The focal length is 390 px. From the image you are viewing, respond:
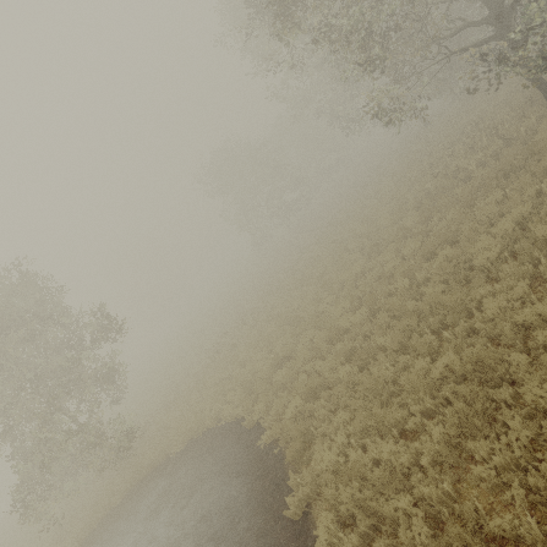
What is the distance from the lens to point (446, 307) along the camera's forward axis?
9254 mm

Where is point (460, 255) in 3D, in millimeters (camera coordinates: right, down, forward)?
(4825, -459, 10845)

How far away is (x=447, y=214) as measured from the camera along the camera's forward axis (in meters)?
13.7

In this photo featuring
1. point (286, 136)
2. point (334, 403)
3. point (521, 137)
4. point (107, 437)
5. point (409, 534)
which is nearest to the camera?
point (409, 534)

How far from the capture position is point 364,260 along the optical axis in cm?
1683

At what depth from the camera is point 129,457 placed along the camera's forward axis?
1869cm

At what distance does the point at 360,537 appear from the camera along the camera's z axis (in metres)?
6.24

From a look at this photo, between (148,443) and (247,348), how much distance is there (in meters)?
6.79

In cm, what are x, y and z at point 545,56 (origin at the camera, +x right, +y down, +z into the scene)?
(769, -619, 1232)

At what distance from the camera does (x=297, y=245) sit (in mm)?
31927

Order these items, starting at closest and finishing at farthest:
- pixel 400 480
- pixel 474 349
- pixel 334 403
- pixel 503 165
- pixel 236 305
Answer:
pixel 400 480
pixel 474 349
pixel 334 403
pixel 503 165
pixel 236 305

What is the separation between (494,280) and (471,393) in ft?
12.7

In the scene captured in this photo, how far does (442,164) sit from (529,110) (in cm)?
405

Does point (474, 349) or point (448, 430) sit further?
point (474, 349)

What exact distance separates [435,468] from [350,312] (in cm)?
723

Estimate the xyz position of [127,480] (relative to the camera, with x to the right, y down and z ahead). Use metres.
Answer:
(-6.39, 9.05, 16.28)

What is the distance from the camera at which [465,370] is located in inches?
290

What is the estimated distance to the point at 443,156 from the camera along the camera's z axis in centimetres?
2036

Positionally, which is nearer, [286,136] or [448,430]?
[448,430]

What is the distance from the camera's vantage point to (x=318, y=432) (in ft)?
30.6

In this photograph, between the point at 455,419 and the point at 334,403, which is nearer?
the point at 455,419
